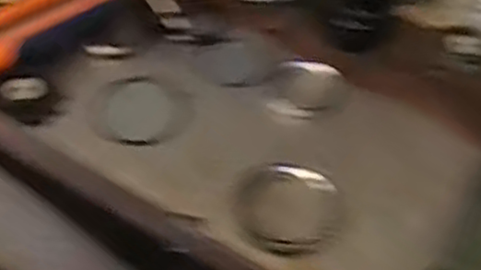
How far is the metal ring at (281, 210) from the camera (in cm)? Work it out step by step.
Endpoints: (233, 209), (342, 209)
Real span ≈ 5.4 cm
Span in the image = 342 − 233 = 109 px
Focal length ≈ 710 px
Distance from the camera = focal length × real span / span in the image = 710 × 5.4 / 109 = 35.2 cm
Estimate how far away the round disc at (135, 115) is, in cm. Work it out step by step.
Endpoints: (93, 112), (190, 111)
Real span ≈ 5.4 cm
Span in the image = √((190 − 93)² + (112 − 111)²) = 97 px
Distance from the camera = focal length × real span / span in the image = 710 × 5.4 / 97 = 39.5 cm
